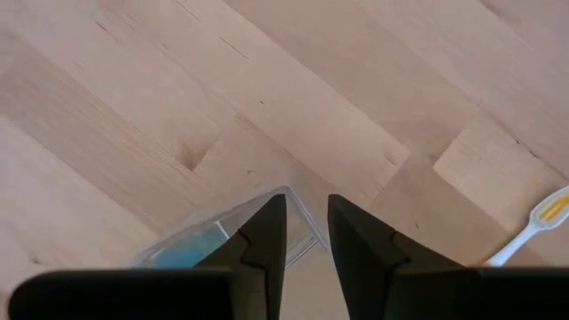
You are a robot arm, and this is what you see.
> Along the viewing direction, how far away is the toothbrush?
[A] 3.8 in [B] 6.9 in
B
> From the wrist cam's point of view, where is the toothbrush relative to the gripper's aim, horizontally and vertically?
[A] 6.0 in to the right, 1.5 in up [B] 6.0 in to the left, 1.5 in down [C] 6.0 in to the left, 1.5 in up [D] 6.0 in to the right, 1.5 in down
D
